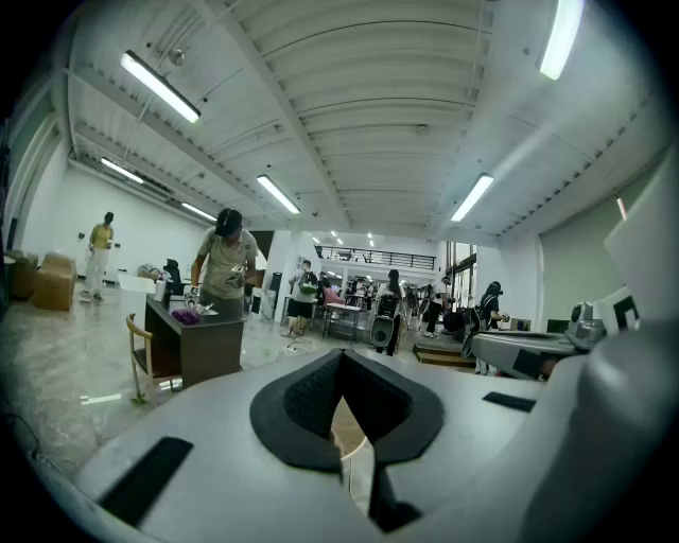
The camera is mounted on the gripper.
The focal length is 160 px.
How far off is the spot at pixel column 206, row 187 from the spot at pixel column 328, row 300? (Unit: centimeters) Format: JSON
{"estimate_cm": 409.3}
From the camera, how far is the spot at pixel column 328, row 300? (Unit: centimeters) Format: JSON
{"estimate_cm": 417.8}
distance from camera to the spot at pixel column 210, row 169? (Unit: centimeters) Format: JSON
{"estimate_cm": 200.5}
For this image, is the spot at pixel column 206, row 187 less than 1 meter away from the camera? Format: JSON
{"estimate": false}
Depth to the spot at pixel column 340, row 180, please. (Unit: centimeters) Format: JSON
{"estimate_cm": 241.6}
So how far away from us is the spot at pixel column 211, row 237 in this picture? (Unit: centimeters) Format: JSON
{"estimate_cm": 114.4}
